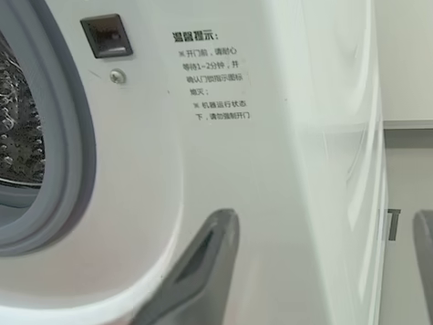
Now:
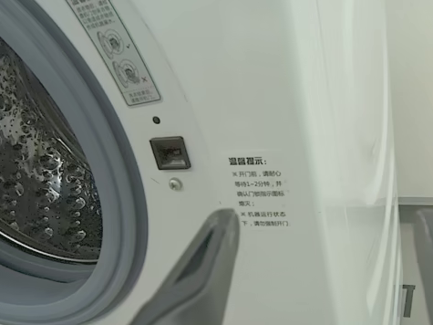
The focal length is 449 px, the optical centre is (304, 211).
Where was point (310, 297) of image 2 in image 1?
[280, 204]
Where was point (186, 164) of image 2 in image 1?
[127, 50]
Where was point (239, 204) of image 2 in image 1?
[191, 94]
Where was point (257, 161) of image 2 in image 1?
[207, 35]
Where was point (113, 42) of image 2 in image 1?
out of view
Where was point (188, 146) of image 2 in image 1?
[126, 26]
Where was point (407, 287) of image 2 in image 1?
[392, 211]
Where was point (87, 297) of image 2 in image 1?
[38, 218]
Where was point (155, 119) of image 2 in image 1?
out of view
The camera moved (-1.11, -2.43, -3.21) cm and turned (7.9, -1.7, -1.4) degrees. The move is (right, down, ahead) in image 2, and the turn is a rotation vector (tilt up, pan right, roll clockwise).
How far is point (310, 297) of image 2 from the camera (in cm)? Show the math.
In image 1: (280, 204)
Lens distortion: small
Without the rotation = (280, 204) rotated by (-7.9, 1.7, 1.4) degrees = (293, 266)
Parallax in y = 266 - 297 = -31 px
Pixels from centre = 266 - 211 = 55 px
Depth = (focal length × move down - pixels from centre × move ahead) / parallax = (449 × (-2.43) - 55 × (-3.21)) / (-31) = (-1091.07 - (-176.55)) / (-31) = -914.52 / (-31) = 29.5 cm
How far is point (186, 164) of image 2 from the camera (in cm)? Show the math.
In image 1: (127, 50)
Lens distortion: small
Without the rotation = (127, 50) rotated by (-7.9, 1.7, 1.4) degrees = (152, 114)
Parallax in y = 114 - 164 = -50 px
Pixels from centre = 114 - 211 = -97 px
Depth = (focal length × move down - pixels from centre × move ahead) / parallax = (449 × (-2.43) - (-97) × (-3.21)) / (-50) = (-1091.07 - 311.37) / (-50) = -1402.44 / (-50) = 28.0 cm
